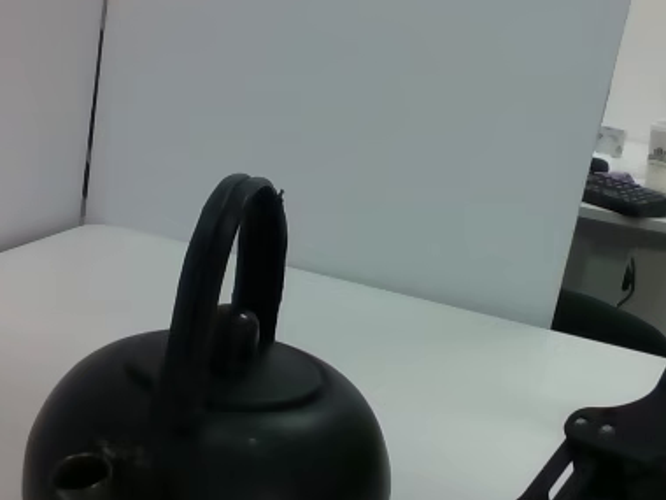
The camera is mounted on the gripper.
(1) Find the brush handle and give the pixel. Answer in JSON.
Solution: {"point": null}
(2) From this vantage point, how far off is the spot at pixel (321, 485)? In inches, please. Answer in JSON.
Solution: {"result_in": 14.0}
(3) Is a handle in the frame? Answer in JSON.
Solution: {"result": true}
